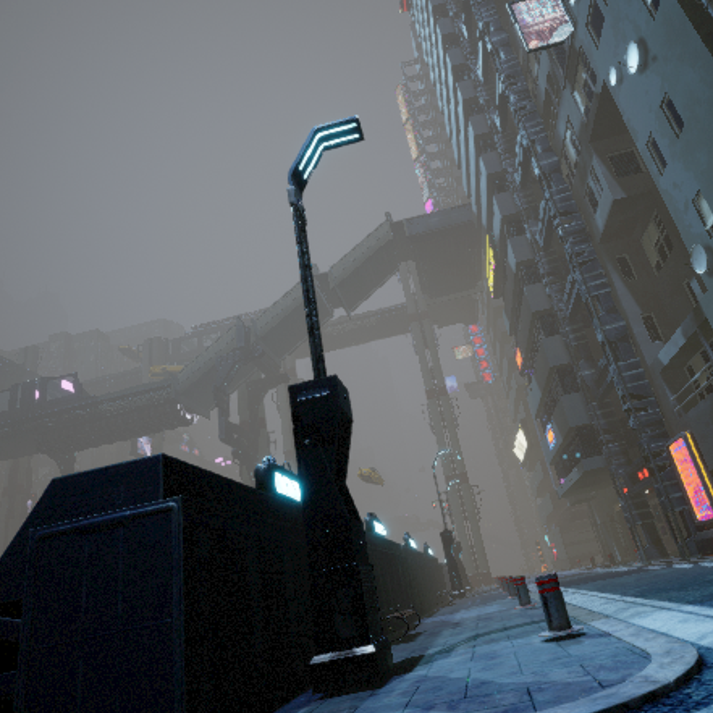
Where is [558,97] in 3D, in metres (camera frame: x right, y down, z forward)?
(9.36, -11.86, 23.35)

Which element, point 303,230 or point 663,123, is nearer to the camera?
point 303,230

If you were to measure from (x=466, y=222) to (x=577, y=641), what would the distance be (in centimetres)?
3778

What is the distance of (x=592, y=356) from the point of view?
22290mm

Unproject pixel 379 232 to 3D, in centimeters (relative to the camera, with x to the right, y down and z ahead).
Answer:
(199, -993, 4182)

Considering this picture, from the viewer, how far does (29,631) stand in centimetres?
373

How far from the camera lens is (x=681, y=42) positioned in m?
13.1

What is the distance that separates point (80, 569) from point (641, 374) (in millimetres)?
17813

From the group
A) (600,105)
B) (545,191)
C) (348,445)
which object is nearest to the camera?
(348,445)

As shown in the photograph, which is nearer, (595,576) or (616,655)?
(616,655)

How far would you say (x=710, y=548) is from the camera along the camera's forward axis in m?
13.4

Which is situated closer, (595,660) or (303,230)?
(595,660)

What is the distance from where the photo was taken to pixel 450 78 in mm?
34177

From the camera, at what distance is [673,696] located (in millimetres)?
2448

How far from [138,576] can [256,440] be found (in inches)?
1541

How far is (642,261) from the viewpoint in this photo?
21.4 meters

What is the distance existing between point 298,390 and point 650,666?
4.04 meters

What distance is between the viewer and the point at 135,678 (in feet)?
11.3

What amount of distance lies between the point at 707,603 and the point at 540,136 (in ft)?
69.7

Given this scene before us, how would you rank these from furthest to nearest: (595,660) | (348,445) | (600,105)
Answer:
1. (600,105)
2. (348,445)
3. (595,660)

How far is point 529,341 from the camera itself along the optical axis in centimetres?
2810

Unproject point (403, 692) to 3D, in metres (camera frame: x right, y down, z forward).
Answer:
(0.38, 2.65, 3.98)

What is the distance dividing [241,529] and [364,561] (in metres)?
1.38
